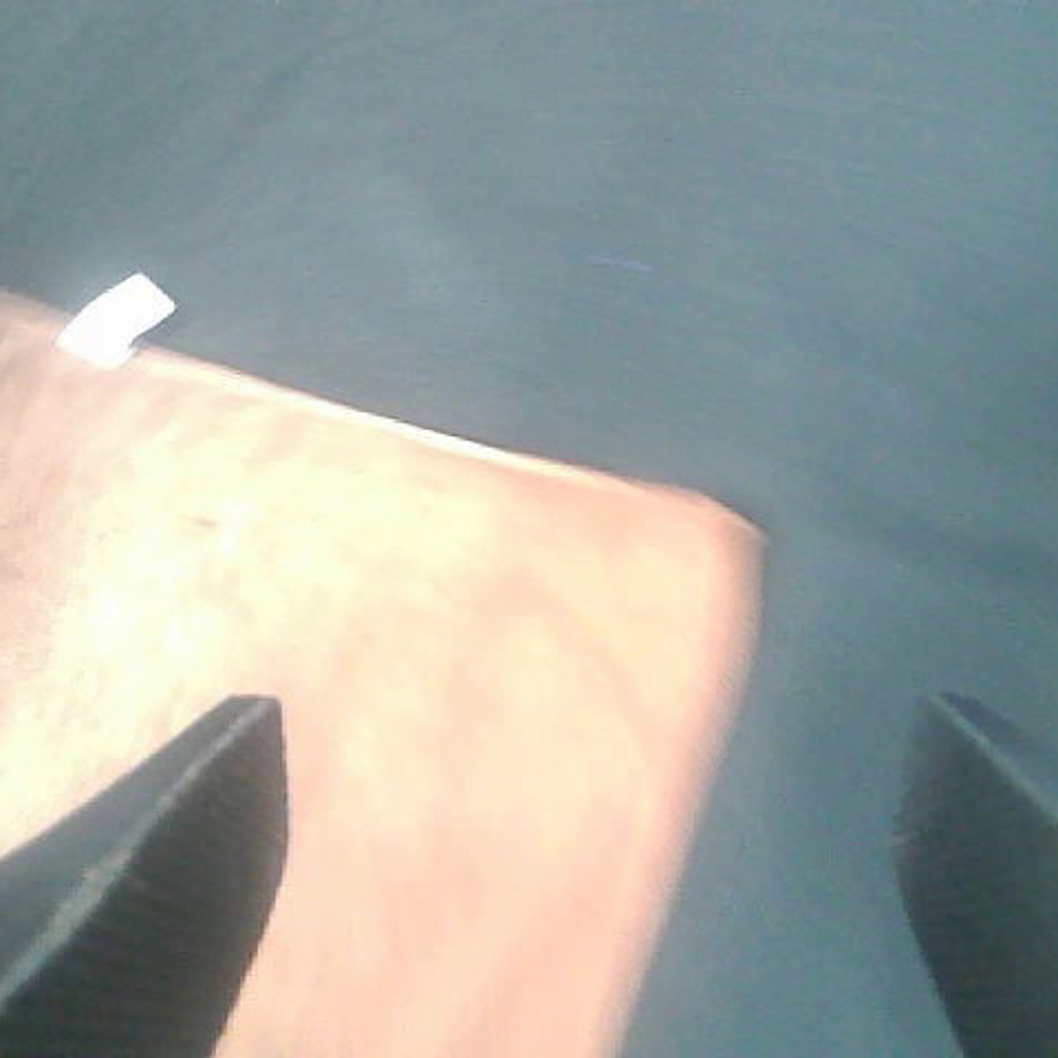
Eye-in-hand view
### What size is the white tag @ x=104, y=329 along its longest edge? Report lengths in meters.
A ruler laid along the white tag @ x=104, y=329 would read about 0.038 metres.

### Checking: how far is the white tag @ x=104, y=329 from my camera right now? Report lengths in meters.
The white tag @ x=104, y=329 has a depth from the camera of 0.419 metres.

